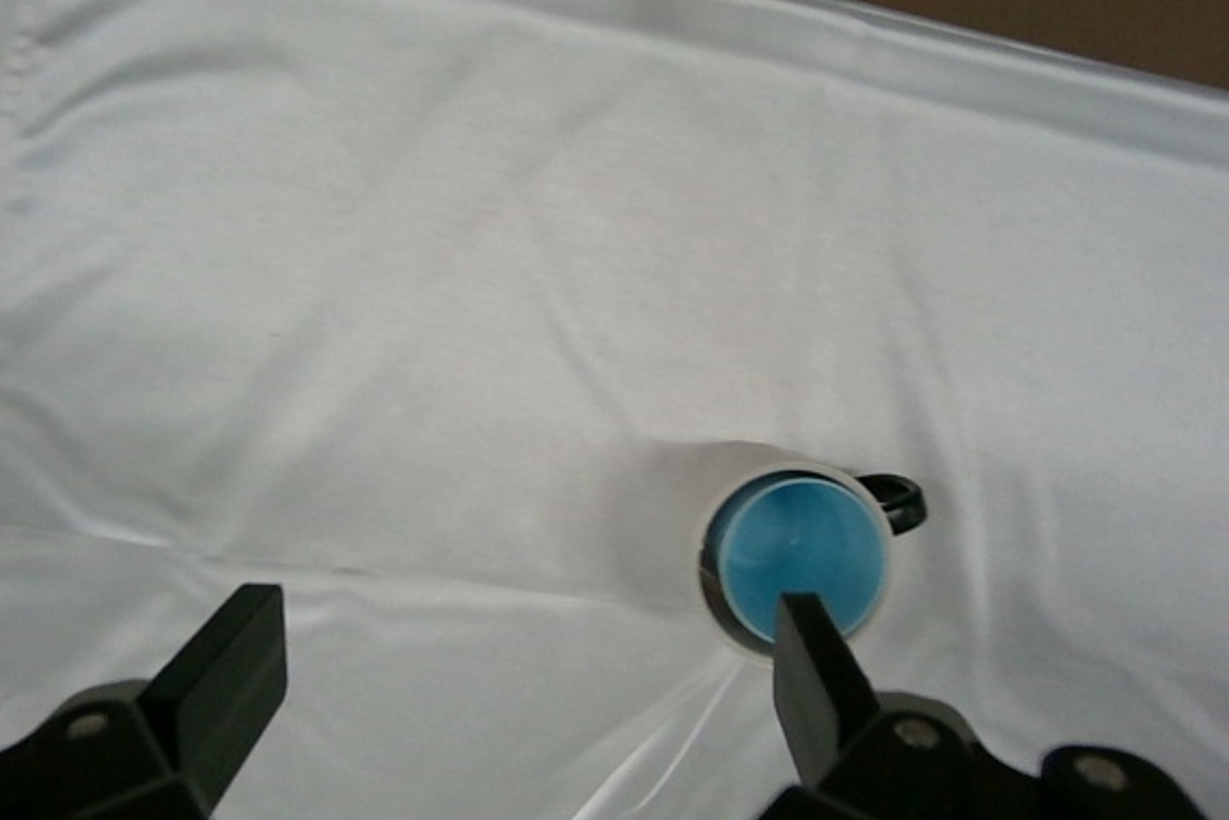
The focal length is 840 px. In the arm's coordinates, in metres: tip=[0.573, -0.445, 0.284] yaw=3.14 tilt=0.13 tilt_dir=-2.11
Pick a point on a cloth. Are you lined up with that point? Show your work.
Cloth: at (346, 229)
Spot straight below the gripper: (531, 442)
Gap right in the image ≈ -0.097 m
Gap up in the image ≈ 0.117 m
Image right, in the arm's axes = (cos(yaw), sin(yaw)) = (cos(3.14), sin(3.14)) = (-1.000, 0.002)
Image up, in the arm's axes = (-sin(yaw), cos(yaw)) = (-0.002, -1.000)
Move = gap right * image right + gap up * image up = -0.097 * (-1.000, 0.002) + 0.117 * (-0.002, -1.000) = (0.097, -0.117) m
Goal = tip + move = (0.573, -0.445) + (0.097, -0.117) = (0.670, -0.562) m
Distance to move = sqrt(0.097^2 + (-0.117)^2) = 0.152 m
Lined up (within 0.02 m)? 0.152 >= 0.02, so no
